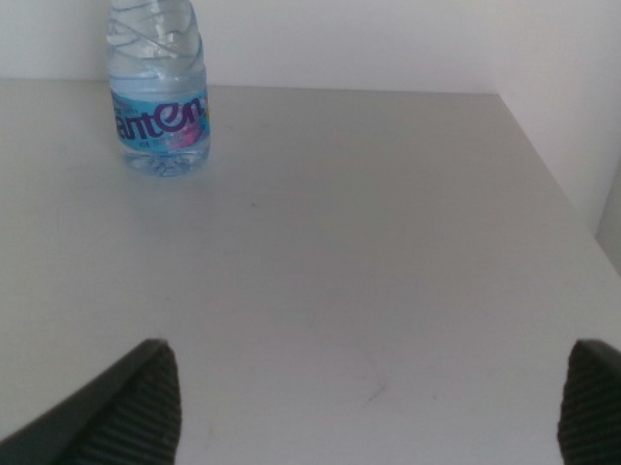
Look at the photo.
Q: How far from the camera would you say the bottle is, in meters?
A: 0.427
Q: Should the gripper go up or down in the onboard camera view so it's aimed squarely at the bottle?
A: up
